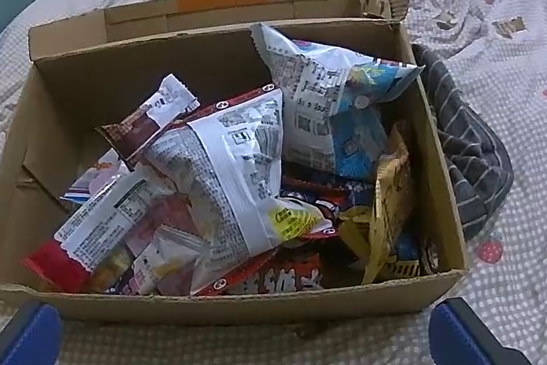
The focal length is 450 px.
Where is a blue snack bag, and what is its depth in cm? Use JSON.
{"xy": [333, 87], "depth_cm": 26.4}
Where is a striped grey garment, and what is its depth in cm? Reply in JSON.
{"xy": [478, 162], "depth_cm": 30.3}
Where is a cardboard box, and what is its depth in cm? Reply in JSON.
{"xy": [89, 77], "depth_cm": 33.5}
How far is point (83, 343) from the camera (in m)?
0.28
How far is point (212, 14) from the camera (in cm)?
46.8
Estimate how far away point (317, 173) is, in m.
0.30
